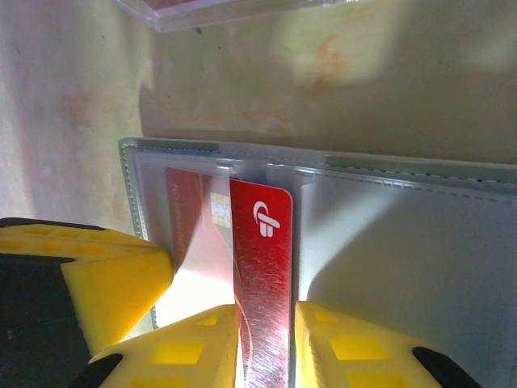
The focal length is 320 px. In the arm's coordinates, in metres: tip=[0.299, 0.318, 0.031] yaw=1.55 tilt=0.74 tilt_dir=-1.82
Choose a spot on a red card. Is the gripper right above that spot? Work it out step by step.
Red card: pixel (262, 259)
Spot straight below the gripper: (284, 304)
Error right in the image ≈ -0.008 m
Error up in the image ≈ 0.013 m
Image right, in the arm's axes = (cos(yaw), sin(yaw)) = (cos(1.55), sin(1.55)) = (0.021, 1.000)
Image up, in the arm's axes = (-sin(yaw), cos(yaw)) = (-1.000, 0.021)
Move = error right × image right + error up × image up = -0.008 × (0.021, 1.000) + 0.013 × (-1.000, 0.021) = (-0.013, -0.008) m
Target = tip + move = (0.299, 0.318) + (-0.013, -0.008) = (0.286, 0.310) m
Length of the move = √((-0.013)² + (-0.008)²) = 0.015 m
Lined up (within 0.02 m)? 0.015 < 0.02, so yes
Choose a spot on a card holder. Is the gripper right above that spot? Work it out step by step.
Card holder: pixel (420, 242)
Spot straight below the gripper: (284, 304)
Error right in the image ≈ 0.035 m
Error up in the image ≈ 0.029 m
Image right, in the arm's axes = (cos(yaw), sin(yaw)) = (cos(1.55), sin(1.55)) = (0.021, 1.000)
Image up, in the arm's axes = (-sin(yaw), cos(yaw)) = (-1.000, 0.021)
Move = error right × image right + error up × image up = 0.035 × (0.021, 1.000) + 0.029 × (-1.000, 0.021) = (-0.028, 0.036) m
Target = tip + move = (0.299, 0.318) + (-0.028, 0.036) = (0.271, 0.354) m
Length of the move = √((-0.028)² + 0.036²) = 0.046 m
Lined up (within 0.02 m)? 0.046 ≥ 0.02, so no
